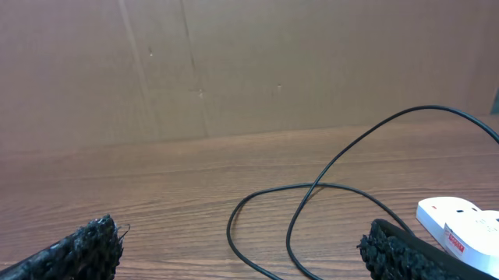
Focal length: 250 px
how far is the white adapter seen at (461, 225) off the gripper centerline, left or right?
211 mm right, roughly.
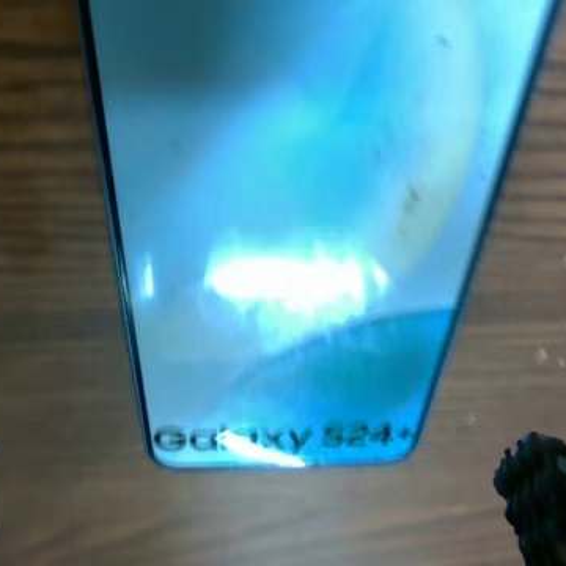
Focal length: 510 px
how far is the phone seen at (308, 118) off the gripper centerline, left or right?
14 mm right, roughly.
